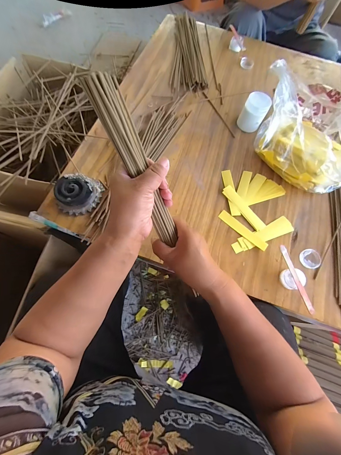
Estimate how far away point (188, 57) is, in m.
0.566
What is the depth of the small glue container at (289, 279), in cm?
37.6
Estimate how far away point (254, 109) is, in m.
0.459
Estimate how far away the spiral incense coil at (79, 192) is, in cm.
39.0
